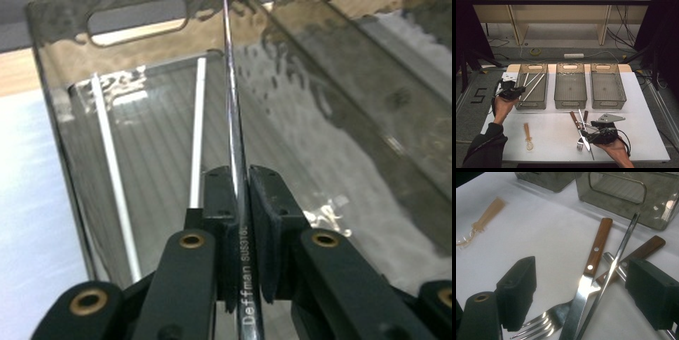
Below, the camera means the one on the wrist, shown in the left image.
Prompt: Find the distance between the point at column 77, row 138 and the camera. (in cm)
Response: ~23 cm

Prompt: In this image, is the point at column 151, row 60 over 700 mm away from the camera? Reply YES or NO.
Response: NO

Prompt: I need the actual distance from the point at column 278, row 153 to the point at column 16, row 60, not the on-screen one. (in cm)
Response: ~29 cm

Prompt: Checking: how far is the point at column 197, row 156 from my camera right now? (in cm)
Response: ~23 cm

